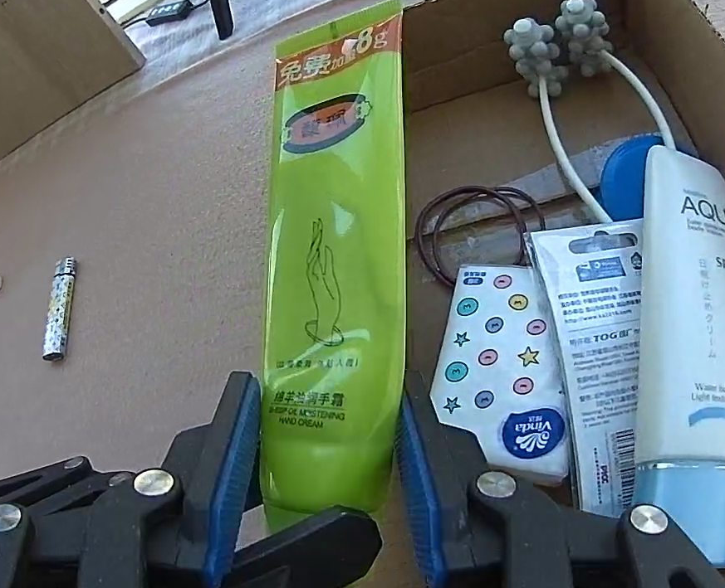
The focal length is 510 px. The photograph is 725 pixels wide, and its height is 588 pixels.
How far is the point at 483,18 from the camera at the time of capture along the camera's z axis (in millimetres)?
213

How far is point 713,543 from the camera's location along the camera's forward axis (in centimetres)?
10.0

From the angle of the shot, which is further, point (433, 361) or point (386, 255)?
point (433, 361)

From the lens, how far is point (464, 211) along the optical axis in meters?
0.23

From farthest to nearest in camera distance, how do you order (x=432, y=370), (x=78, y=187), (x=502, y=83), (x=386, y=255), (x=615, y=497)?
(x=78, y=187) → (x=502, y=83) → (x=432, y=370) → (x=615, y=497) → (x=386, y=255)

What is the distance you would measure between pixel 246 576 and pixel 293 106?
0.381ft

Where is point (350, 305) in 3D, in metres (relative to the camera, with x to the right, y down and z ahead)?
(-0.003, 0.003, 0.114)

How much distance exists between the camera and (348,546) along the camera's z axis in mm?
95

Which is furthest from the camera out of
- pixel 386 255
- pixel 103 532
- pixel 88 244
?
pixel 88 244

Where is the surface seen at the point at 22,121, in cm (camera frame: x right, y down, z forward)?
(-40.3, -20.0, 48.6)

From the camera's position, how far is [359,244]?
116 millimetres

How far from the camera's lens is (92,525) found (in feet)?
0.21

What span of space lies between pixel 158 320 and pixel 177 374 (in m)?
0.04

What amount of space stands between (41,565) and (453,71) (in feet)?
0.84

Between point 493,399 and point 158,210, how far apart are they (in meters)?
0.27

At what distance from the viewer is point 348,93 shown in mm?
126

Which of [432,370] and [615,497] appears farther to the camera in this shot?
[432,370]

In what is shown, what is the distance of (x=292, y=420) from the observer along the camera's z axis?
0.11 meters

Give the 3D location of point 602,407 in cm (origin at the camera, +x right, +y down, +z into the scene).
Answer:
(7.6, 3.7, 14.8)

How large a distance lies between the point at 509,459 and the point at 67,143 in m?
0.51

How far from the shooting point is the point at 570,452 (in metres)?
0.15

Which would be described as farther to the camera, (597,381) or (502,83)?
(502,83)

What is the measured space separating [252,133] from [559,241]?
0.22 metres
